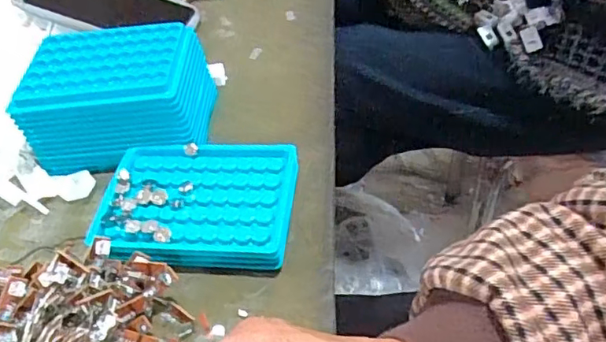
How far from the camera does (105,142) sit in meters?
0.426

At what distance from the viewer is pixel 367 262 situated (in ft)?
3.270

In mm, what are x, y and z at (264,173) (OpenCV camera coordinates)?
(-28, 2, 397)

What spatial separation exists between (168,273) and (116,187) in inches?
3.72

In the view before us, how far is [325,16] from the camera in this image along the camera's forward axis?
1.840 ft

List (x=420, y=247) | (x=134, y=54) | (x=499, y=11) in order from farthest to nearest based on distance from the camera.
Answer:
(x=420, y=247) → (x=499, y=11) → (x=134, y=54)

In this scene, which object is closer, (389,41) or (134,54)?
(134,54)

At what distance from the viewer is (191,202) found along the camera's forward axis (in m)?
0.385

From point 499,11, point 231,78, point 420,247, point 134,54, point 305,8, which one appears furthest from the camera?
point 420,247

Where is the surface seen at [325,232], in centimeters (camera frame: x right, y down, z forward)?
(1.6, 4.2, 37.9)

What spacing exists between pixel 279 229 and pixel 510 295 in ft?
0.534

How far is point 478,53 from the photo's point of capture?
64.1 cm

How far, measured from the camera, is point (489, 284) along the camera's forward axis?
253mm

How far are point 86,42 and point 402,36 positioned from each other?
1.304 ft

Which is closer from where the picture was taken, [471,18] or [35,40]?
[35,40]

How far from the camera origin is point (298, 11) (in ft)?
1.874

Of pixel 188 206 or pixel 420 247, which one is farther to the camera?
pixel 420 247

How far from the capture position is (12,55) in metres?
0.534

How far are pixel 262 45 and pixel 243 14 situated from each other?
2.57 inches

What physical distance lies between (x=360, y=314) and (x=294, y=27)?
0.297 m

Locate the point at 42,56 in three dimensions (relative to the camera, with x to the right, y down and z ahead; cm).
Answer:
(-21.0, -9.3, 44.3)

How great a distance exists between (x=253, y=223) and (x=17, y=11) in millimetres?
378

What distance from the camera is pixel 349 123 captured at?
748 millimetres
